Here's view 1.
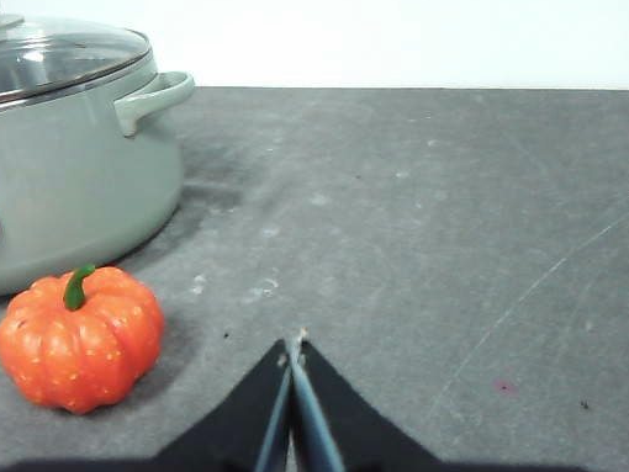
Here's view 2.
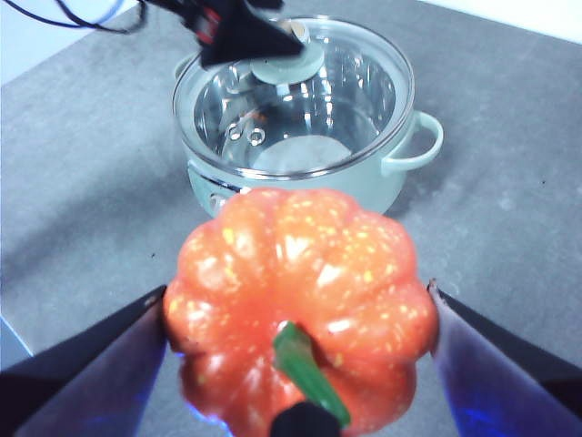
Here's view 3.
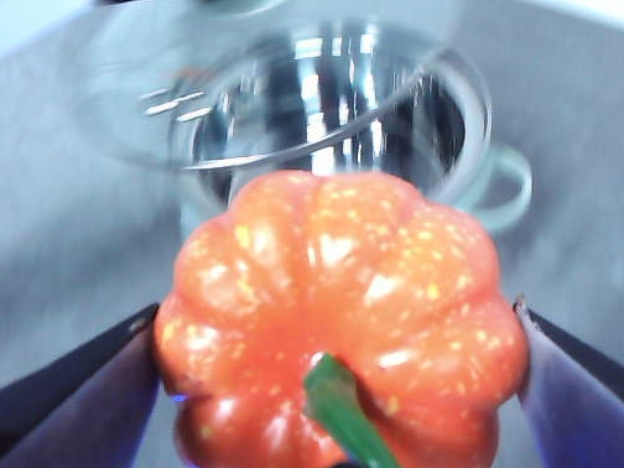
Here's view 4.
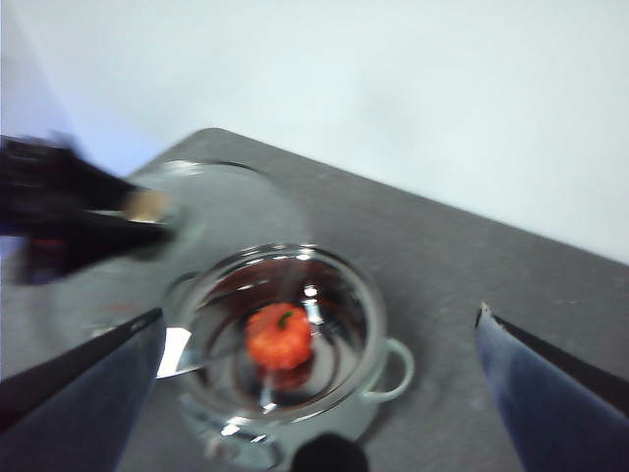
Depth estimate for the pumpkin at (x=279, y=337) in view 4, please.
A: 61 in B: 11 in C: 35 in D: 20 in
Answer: D
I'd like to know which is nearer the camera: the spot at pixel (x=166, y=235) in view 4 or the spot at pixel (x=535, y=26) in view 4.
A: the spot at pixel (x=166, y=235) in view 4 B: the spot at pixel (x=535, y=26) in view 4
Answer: A
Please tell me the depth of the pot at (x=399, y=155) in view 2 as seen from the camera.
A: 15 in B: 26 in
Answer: A
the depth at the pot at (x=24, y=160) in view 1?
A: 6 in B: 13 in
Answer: B
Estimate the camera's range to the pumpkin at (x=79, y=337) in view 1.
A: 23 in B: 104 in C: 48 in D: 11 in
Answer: D
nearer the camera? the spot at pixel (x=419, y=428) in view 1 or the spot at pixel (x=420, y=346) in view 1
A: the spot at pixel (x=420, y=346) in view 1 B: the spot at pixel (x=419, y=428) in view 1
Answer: B
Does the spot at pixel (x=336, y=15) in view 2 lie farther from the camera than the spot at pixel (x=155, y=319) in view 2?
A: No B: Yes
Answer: B
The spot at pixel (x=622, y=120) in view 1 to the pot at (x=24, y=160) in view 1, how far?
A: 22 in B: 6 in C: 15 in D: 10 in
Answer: A
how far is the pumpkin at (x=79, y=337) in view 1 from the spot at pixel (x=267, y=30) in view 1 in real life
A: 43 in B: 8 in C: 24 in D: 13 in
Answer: C
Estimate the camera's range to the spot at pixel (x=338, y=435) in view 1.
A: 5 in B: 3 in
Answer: B
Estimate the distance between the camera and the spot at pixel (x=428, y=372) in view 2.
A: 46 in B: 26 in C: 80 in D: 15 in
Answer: D
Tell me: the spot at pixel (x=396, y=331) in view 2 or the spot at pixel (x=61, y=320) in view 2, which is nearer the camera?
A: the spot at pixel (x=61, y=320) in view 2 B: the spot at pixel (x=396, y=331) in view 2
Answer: B
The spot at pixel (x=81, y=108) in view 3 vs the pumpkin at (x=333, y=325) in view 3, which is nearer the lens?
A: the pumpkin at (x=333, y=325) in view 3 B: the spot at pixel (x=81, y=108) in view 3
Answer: A
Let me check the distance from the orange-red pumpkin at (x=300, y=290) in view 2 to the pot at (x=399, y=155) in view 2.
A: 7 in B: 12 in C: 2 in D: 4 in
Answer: B
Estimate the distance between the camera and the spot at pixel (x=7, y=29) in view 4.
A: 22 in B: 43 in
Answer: B
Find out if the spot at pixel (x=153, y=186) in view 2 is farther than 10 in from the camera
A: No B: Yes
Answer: B
